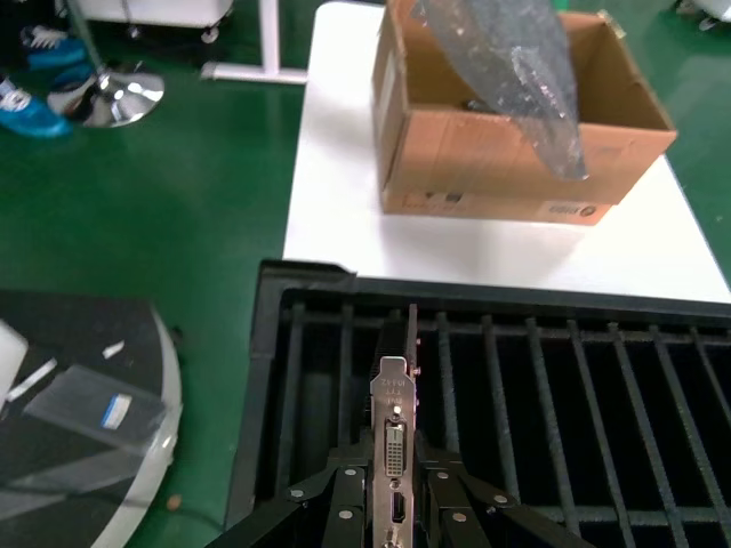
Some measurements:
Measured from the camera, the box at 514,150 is 0.50 meters away.
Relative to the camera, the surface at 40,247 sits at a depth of 1.27 meters.
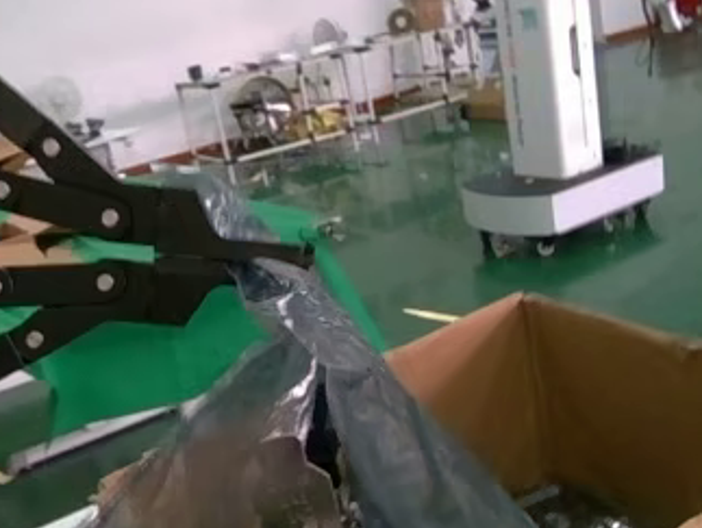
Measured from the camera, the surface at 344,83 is 6.57 meters away.
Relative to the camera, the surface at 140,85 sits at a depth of 6.32 meters.
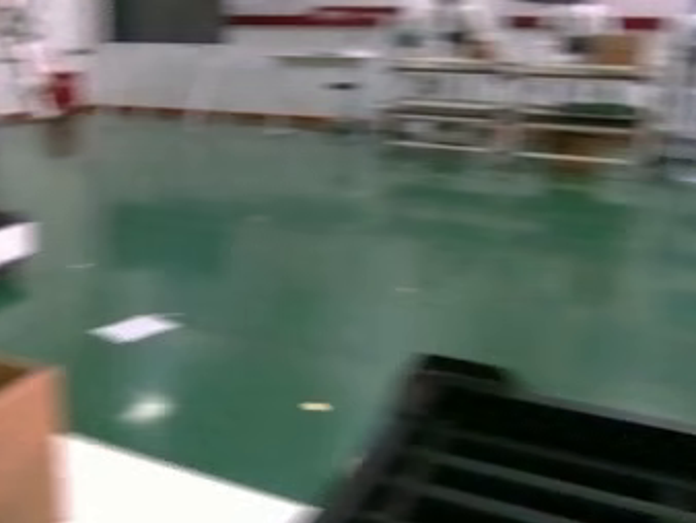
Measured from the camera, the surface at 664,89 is 6.54 meters away.
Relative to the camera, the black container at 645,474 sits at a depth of 0.52 meters.
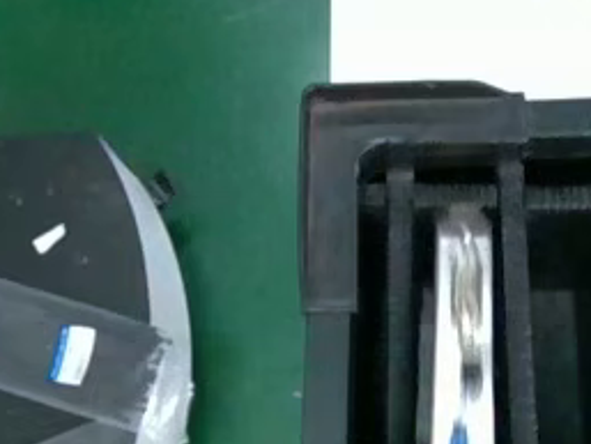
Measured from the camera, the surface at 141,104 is 1.31 meters away.
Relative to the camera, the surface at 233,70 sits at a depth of 1.30 meters.
